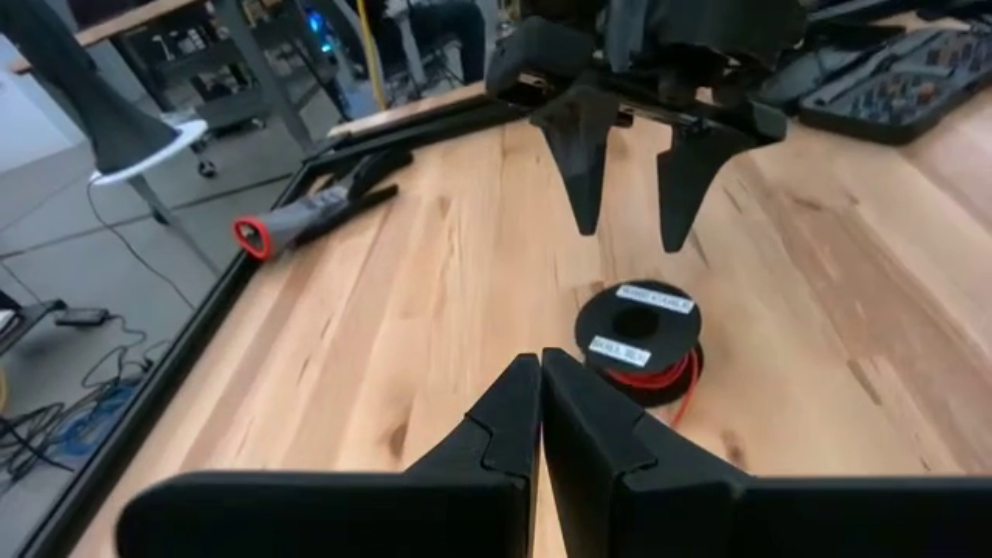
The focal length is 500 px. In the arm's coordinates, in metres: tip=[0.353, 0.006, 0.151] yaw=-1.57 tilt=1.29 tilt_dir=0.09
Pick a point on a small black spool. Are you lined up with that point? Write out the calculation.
Small black spool: pixel (625, 316)
Where the gripper would land if it went straight down: below the image
Gap right in the image ≈ 0.025 m
Gap up in the image ≈ 0.140 m
Image right, in the arm's axes = (cos(yaw), sin(yaw)) = (cos(-1.57), sin(-1.57)) = (0.001, -1.000)
Image up, in the arm's axes = (-sin(yaw), cos(yaw)) = (1.000, 0.001)
Move = gap right · image right + gap up · image up = 0.025 · (0.001, -1.000) + 0.140 · (1.000, 0.001) = (0.140, -0.025) m
Target = tip + move = (0.353, 0.006) + (0.140, -0.025) = (0.493, -0.019) m
Distance to move = √(0.140² + (-0.025)²) = 0.142 m
Lined up (within 0.02 m)? 0.142 ≥ 0.02, so no
